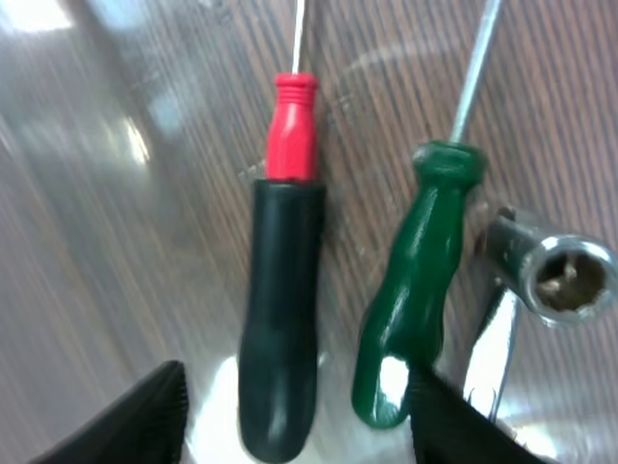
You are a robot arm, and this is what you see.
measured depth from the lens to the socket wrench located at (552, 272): 2.9 inches
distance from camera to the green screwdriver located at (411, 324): 3.7 inches
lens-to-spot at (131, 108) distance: 4.6 inches
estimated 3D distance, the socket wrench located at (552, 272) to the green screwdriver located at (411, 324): 1.2 inches
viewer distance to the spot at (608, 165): 3.9 inches
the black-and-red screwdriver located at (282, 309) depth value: 3.6 inches
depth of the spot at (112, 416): 2.6 inches
